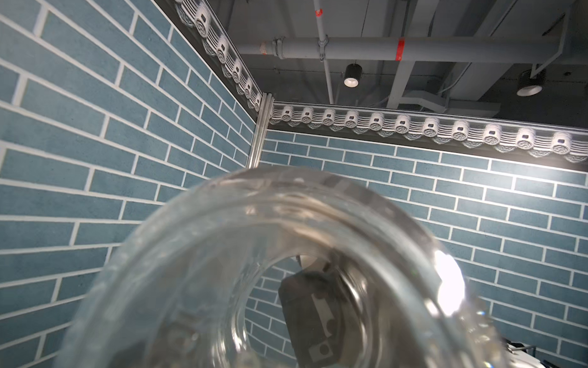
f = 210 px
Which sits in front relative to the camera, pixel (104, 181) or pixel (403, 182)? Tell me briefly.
Pixel (104, 181), it seems.
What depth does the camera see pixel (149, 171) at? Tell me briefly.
It's roughly 17.5 inches from the lens.
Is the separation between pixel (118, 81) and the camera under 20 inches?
yes
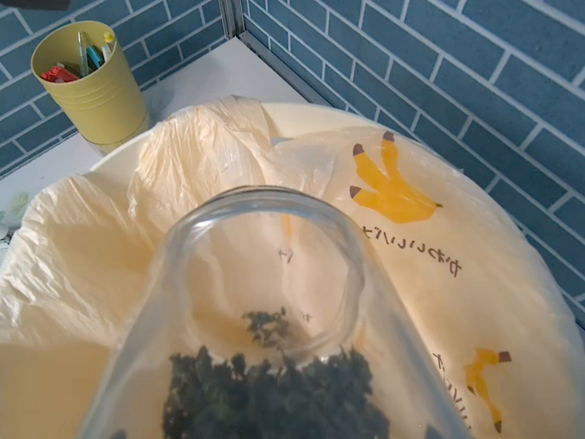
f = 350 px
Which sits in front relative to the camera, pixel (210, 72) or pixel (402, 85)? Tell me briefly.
Pixel (402, 85), it seems.
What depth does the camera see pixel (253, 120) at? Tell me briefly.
It's roughly 8.3 inches from the lens.
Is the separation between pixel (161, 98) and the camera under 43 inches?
yes
